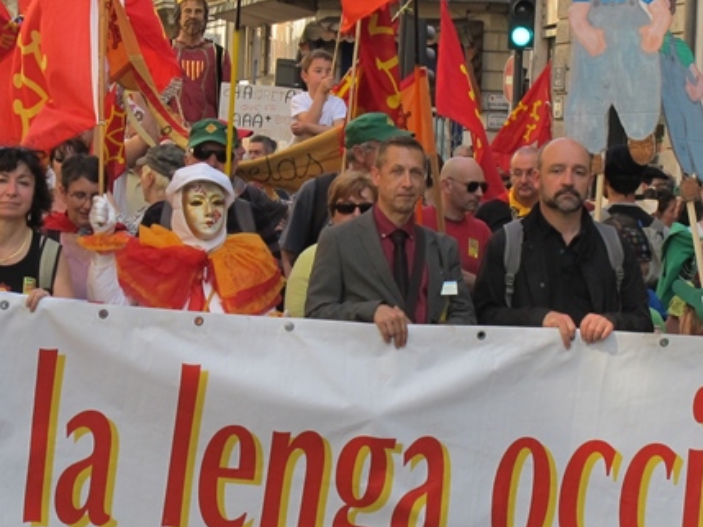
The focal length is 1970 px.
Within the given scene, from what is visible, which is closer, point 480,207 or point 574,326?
point 574,326

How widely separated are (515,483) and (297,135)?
17.1ft

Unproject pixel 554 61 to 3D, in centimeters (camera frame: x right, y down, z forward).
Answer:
(256, -255, 2478)

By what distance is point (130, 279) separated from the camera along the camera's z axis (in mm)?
6939

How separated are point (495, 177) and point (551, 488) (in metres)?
5.06

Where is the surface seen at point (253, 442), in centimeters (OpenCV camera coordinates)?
(-31, 57, 625)

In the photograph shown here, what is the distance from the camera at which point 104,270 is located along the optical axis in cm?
692

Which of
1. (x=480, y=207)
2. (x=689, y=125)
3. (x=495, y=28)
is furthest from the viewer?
(x=495, y=28)

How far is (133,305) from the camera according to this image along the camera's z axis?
270 inches

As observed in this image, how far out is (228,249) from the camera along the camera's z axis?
706 centimetres

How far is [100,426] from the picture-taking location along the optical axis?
20.4 ft

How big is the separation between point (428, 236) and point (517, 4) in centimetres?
1113

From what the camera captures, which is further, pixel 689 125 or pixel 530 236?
pixel 689 125

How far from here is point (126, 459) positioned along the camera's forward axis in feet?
20.3

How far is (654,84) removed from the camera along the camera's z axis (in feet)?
25.9

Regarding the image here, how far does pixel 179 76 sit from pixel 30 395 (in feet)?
20.7

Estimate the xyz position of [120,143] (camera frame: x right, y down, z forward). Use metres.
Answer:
(-1.27, -0.66, 10.75)

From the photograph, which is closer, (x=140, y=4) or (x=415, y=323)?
(x=415, y=323)

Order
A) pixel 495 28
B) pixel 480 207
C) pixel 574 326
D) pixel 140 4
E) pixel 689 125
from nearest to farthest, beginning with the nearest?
pixel 574 326, pixel 689 125, pixel 480 207, pixel 140 4, pixel 495 28

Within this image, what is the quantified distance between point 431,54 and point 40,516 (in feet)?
40.9

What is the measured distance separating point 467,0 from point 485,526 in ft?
80.9

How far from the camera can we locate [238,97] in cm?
1330

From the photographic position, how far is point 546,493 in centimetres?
623
